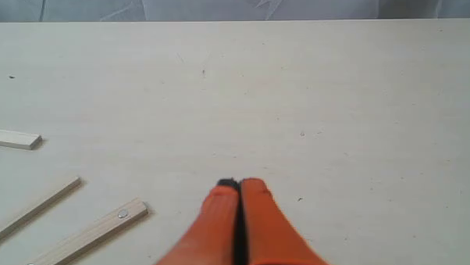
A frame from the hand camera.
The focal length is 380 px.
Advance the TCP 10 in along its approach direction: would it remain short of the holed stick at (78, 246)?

Nope.

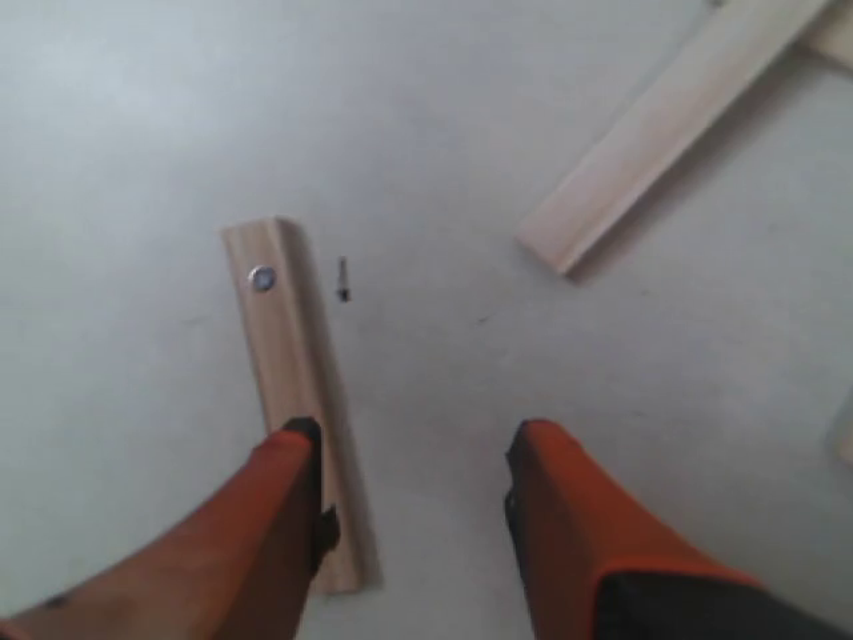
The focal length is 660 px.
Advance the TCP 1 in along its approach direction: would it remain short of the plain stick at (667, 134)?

Yep.

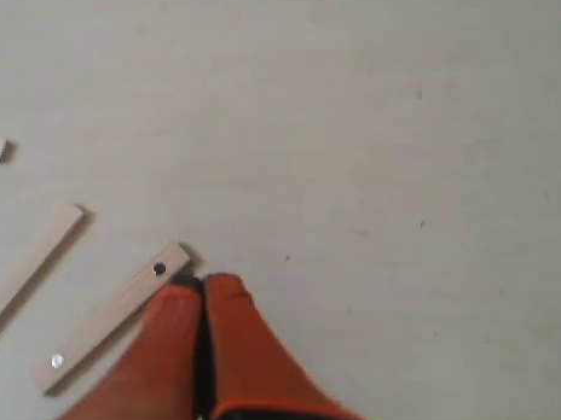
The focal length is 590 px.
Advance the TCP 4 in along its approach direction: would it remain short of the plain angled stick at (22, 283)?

Yep.

